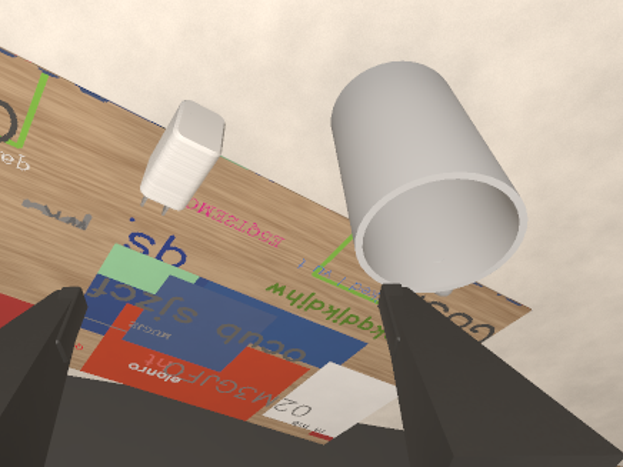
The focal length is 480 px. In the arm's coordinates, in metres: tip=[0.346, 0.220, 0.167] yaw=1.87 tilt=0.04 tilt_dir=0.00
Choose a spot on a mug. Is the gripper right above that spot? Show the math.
Mug: at (410, 147)
Spot straight below the gripper: (248, 75)
Gap right in the picture ≈ 0.065 m
Gap up in the picture ≈ 0.004 m
Picture right, in the arm's axes = (cos(yaw), sin(yaw)) = (cos(1.87), sin(1.87)) = (-0.295, 0.956)
Picture up, in the arm's axes = (-sin(yaw), cos(yaw)) = (-0.956, -0.295)
Move = gap right · picture right + gap up · picture up = 0.065 · (-0.295, 0.956) + 0.004 · (-0.956, -0.295) = (-0.023, 0.061) m
New position = tip + move = (0.346, 0.220) + (-0.023, 0.061) = (0.323, 0.281) m
Length of the move = √((-0.023)² + 0.061²) = 0.065 m
Lined up (within 0.02 m)? 0.065 ≥ 0.02, so no
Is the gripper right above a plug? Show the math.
Plug: at (183, 156)
Spot straight below the gripper: (248, 75)
Gap right in the picture ≈ -0.030 m
Gap up in the picture ≈ -0.023 m
Picture right, in the arm's axes = (cos(yaw), sin(yaw)) = (cos(1.87), sin(1.87)) = (-0.295, 0.956)
Picture up, in the arm's axes = (-sin(yaw), cos(yaw)) = (-0.956, -0.295)
Move = gap right · picture right + gap up · picture up = -0.030 · (-0.295, 0.956) + (-0.023) · (-0.956, -0.295) = (0.031, -0.022) m
New position = tip + move = (0.346, 0.220) + (0.031, -0.022) = (0.377, 0.198) m
Length of the move = √(0.031² + (-0.022)²) = 0.038 m
Lined up (within 0.02 m)? 0.038 ≥ 0.02, so no
